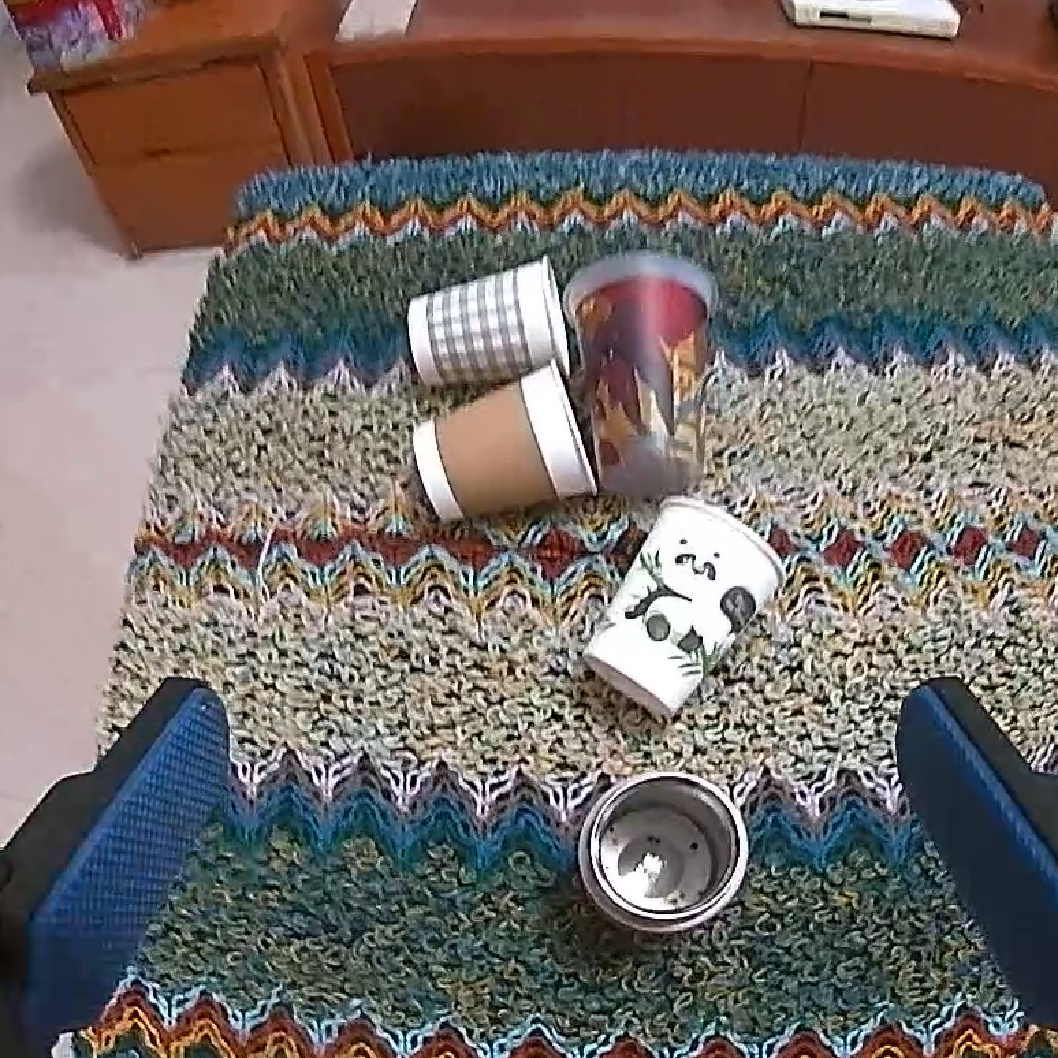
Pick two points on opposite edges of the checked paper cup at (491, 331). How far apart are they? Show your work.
True size ≈ 9.0 cm
Opposite edges: (410, 351), (564, 314)
Apparent size = √((564 − 410)² + (351 − 314)²) = 158 px
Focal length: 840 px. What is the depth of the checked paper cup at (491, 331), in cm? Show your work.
Depth = focal length × true size ÷ apparent size = 840 × 9.0 ÷ 158 = 47.8 cm
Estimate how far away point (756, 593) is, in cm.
37.6
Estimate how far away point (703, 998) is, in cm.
32.3
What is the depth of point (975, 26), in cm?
129.5
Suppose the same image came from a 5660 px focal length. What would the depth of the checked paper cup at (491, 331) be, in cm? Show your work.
Depth = focal length × true size ÷ apparent size = 5660 × 9.0 ÷ 158 = 322.4 cm
